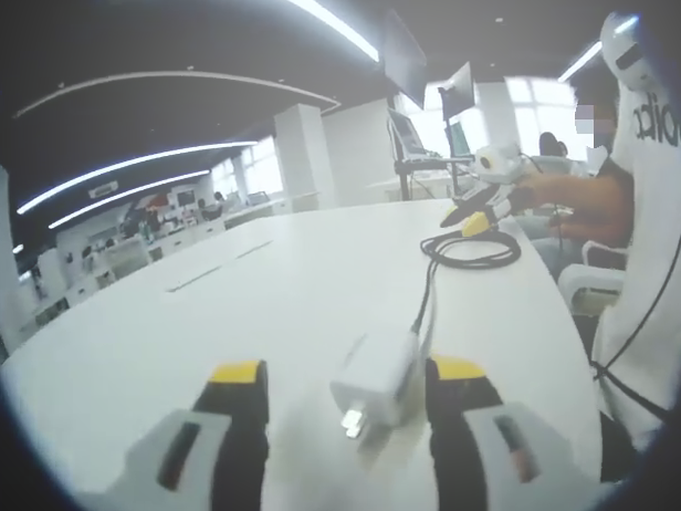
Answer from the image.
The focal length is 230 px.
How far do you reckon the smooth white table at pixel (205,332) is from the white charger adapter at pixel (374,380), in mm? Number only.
211
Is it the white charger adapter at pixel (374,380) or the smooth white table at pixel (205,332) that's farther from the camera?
smooth white table
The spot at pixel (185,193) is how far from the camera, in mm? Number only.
4330
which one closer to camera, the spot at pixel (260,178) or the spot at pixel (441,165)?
spot at pixel (441,165)
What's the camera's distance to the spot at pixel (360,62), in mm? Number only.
2857
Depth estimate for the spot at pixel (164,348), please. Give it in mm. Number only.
192
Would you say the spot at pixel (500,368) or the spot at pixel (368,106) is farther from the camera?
spot at pixel (368,106)
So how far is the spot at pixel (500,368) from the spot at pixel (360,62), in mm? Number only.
4266
